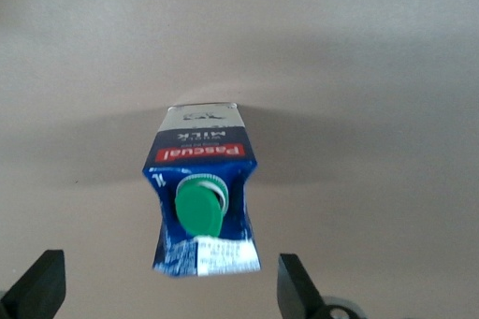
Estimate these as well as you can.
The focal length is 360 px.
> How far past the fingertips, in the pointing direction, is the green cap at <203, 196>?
4.5 centimetres
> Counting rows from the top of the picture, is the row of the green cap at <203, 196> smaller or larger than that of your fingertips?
smaller
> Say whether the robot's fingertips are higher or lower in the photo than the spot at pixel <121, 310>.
higher
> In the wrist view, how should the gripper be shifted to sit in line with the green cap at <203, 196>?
1.5 centimetres to the right / 2.4 centimetres up
